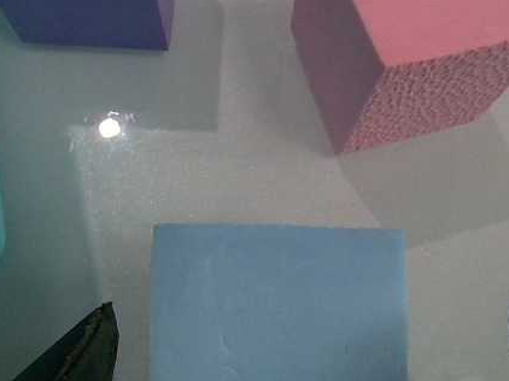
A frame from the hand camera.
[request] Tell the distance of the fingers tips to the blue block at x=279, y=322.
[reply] 8 mm.
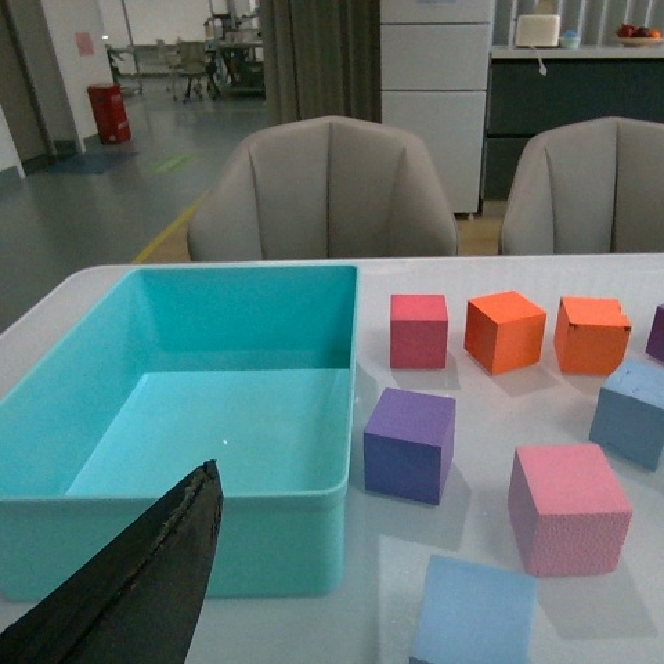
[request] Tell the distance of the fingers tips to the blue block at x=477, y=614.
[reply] 217 mm.
